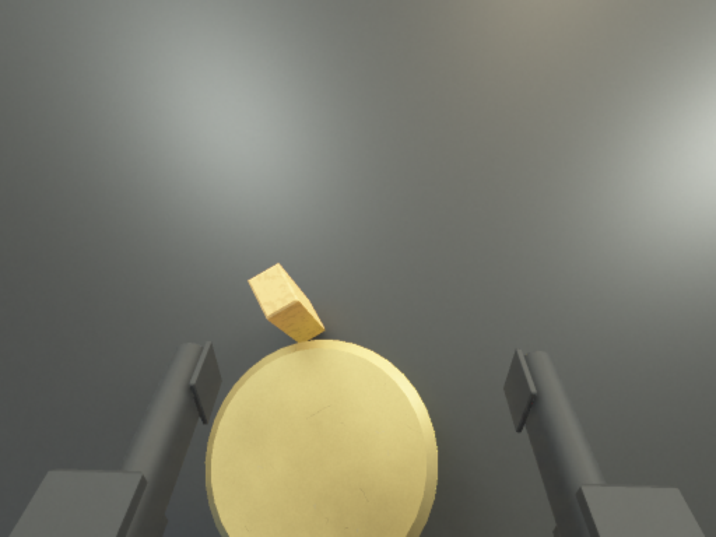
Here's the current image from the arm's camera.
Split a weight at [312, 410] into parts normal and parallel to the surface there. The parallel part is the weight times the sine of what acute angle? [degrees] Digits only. 0
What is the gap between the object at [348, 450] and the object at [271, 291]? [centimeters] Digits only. 0.6
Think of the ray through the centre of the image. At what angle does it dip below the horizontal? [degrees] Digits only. 69
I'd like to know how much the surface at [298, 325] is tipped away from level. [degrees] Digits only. 90
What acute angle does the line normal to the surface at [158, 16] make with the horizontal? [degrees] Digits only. 90
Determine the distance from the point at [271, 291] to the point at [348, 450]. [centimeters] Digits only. 6.2
